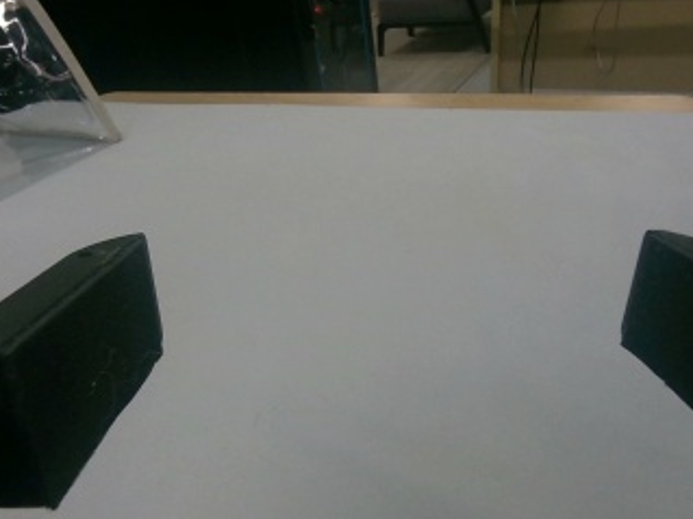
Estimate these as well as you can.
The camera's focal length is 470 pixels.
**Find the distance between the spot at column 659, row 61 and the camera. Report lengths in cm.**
Roughly 121.2 centimetres.

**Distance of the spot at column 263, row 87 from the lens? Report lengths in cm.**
Roughly 156.7 centimetres.

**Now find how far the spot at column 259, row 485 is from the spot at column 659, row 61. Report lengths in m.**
Roughly 1.480 metres.

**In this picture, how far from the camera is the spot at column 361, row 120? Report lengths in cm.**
Roughly 43.5 centimetres.

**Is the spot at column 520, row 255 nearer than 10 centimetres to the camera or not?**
No.

